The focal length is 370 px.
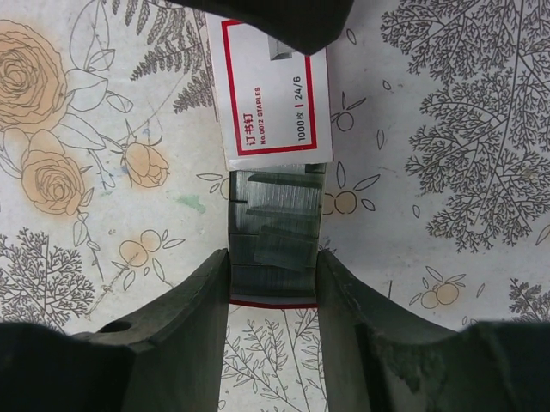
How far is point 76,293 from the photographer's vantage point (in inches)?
6.49

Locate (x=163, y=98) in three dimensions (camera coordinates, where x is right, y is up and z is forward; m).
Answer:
(-0.042, 0.041, 0.140)

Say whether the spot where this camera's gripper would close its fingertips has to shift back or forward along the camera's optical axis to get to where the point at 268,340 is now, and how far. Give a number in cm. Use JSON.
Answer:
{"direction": "forward", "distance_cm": 1.9}

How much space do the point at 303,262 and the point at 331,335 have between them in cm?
4.0

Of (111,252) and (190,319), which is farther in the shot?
(111,252)

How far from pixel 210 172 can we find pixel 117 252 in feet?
0.180

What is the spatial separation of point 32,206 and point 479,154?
181 millimetres

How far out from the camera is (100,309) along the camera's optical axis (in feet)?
0.547

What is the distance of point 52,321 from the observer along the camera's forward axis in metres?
0.169

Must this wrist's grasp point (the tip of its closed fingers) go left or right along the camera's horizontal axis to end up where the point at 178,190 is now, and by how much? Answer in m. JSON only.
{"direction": "left", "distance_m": 0.038}

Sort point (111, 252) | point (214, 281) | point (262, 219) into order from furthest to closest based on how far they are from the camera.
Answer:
point (111, 252) → point (262, 219) → point (214, 281)

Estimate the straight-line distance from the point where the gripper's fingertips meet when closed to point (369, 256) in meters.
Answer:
0.041

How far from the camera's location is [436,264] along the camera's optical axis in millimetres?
155

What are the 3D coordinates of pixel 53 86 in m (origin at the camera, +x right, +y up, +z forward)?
(-0.084, 0.045, 0.140)

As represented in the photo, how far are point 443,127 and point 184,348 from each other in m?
0.120

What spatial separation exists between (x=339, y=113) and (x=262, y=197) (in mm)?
43

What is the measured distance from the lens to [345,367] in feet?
0.258

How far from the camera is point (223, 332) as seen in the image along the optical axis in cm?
11.6

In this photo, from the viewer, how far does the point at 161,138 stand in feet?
0.473

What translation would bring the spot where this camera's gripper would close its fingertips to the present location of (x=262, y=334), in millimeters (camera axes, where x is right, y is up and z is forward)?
(-5, -38, 18)

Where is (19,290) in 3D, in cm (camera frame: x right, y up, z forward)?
(-11.5, -3.8, 16.5)

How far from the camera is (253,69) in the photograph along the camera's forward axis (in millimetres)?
118

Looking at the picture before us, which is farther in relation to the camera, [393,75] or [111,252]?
[111,252]

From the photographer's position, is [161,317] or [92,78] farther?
[92,78]

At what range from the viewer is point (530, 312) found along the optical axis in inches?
6.30

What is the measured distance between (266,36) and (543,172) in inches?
4.60

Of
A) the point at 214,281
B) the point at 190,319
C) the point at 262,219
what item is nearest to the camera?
the point at 190,319
